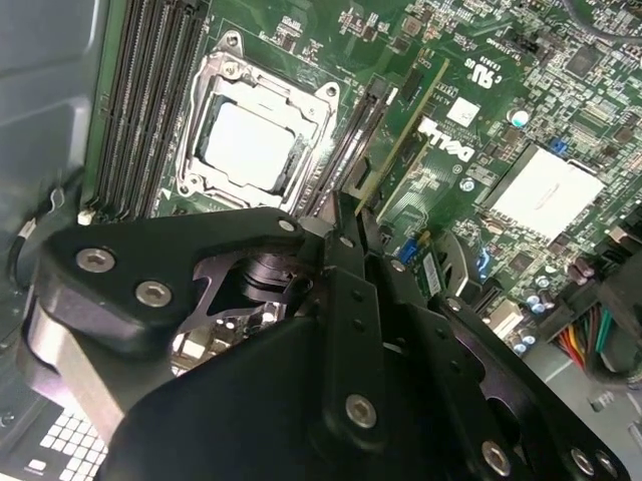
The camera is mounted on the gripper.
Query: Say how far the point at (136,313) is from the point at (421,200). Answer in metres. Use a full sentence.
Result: Taking depth into account, the point at (136,313) and the point at (421,200) are 0.197 m apart.
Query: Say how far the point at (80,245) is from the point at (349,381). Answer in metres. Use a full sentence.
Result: Taking depth into account, the point at (80,245) and the point at (349,381) are 0.054 m apart.
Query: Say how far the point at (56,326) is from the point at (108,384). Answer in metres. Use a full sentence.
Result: Taking depth into account, the point at (56,326) and the point at (108,384) are 0.015 m apart.
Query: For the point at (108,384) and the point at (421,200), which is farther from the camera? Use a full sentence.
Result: Between the point at (108,384) and the point at (421,200), the more distant from the lens is the point at (421,200).
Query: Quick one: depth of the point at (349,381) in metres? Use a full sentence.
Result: Along the camera's viewing axis, the point at (349,381) is 0.068 m out.
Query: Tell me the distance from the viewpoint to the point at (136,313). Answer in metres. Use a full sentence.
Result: The camera sees the point at (136,313) at a depth of 0.066 m.
